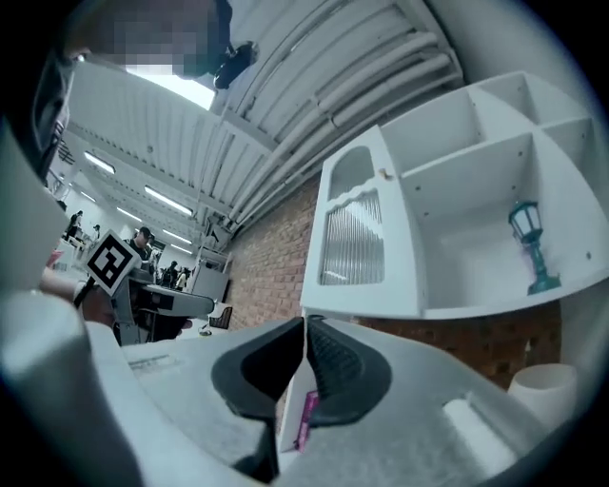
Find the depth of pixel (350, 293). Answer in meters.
It's about 0.289 m away.
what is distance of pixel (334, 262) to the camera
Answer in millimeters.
Roughly 369 mm from the viewpoint.
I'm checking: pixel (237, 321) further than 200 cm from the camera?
No
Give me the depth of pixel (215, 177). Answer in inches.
The depth is 79.6 in.
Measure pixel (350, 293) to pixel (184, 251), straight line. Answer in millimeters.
About 5717 mm apart.
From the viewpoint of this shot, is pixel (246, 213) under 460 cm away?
Yes
